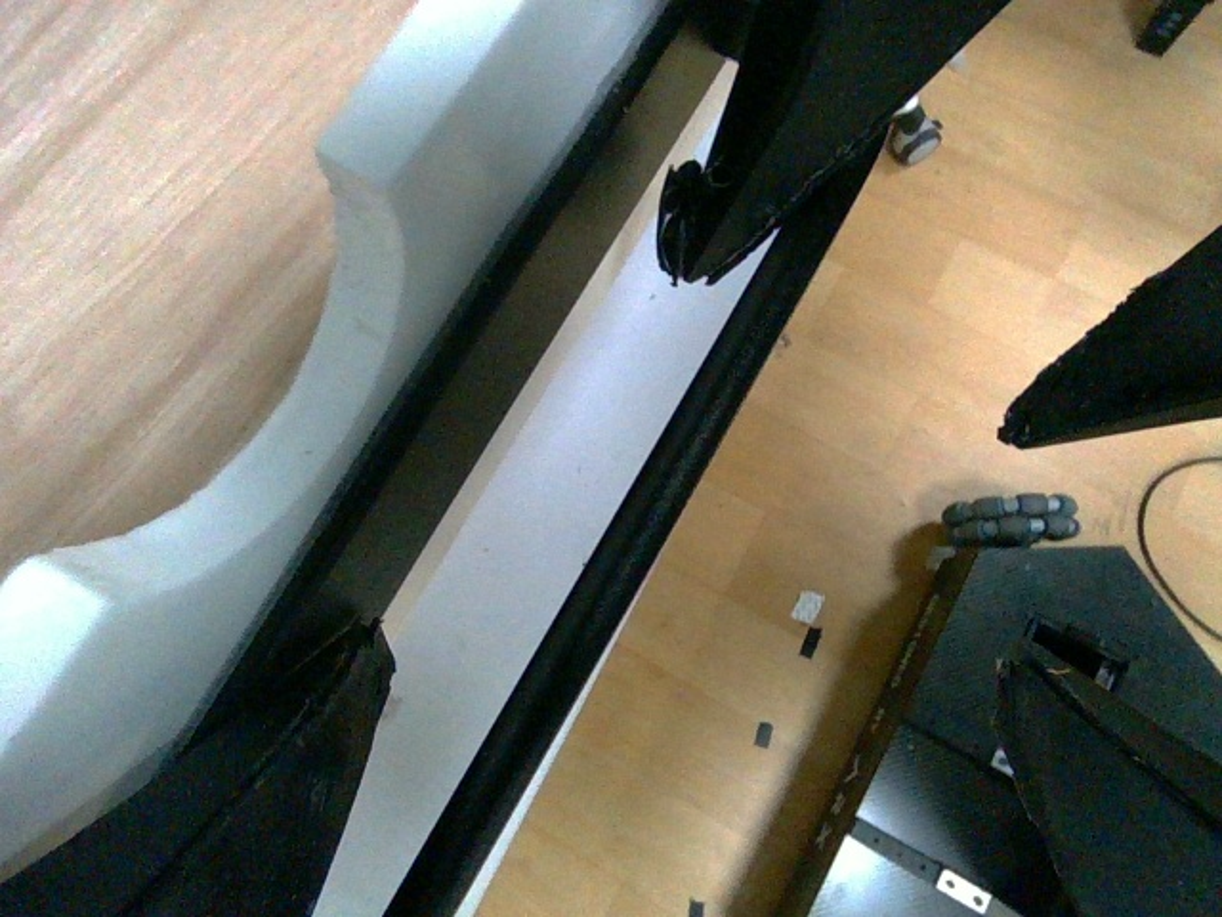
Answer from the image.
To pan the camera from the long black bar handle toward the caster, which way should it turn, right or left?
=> Right
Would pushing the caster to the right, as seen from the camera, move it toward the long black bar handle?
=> No
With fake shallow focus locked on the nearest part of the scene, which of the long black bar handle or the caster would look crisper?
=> The long black bar handle
